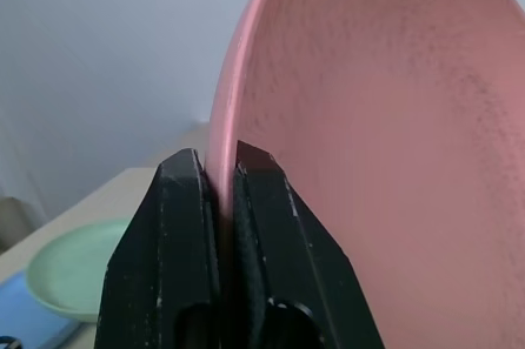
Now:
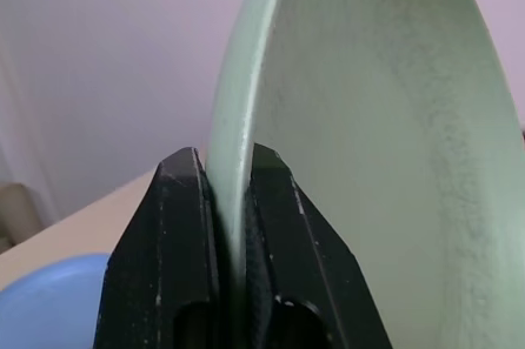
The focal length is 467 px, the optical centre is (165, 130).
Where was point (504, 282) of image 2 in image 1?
hidden
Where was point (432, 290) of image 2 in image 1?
hidden
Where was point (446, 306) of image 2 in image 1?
hidden
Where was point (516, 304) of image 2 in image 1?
hidden
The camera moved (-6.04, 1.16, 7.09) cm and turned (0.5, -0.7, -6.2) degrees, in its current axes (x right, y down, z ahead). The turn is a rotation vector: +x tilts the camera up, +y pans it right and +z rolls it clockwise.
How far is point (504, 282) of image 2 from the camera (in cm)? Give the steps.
Match in image 1: hidden, so can't triangulate
Estimated depth ≈ 17.7 cm
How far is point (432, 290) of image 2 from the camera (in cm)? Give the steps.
Match in image 1: hidden, so can't triangulate
Estimated depth ≈ 17.1 cm
